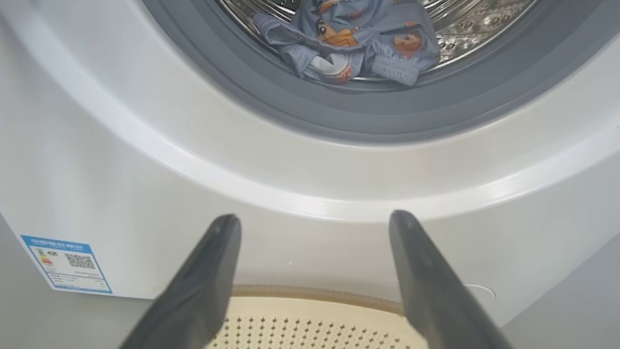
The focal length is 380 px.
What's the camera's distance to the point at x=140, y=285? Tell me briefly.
In camera coordinates, the point at x=140, y=285 has a depth of 43 cm.

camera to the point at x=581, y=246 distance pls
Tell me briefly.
The point at x=581, y=246 lies at roughly 37 cm from the camera.

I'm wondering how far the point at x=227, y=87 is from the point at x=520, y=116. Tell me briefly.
The point at x=520, y=116 and the point at x=227, y=87 sit about 22 cm from each other.

